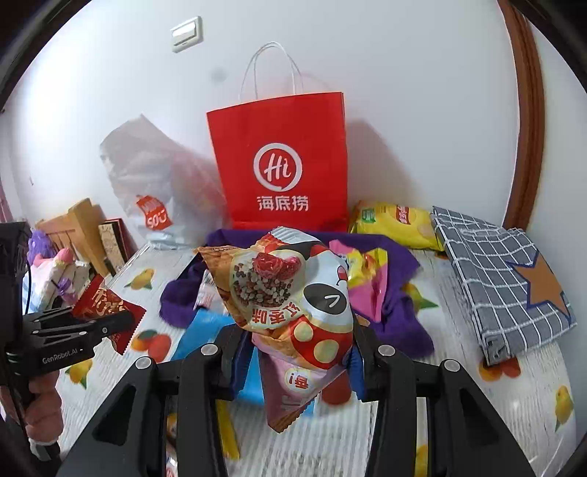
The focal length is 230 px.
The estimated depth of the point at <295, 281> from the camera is 87 mm.
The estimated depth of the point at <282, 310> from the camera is 82 mm.
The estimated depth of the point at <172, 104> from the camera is 414 mm.
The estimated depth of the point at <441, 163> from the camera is 396 mm.
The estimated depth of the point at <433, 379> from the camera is 61 mm.
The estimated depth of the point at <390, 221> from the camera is 396 mm.
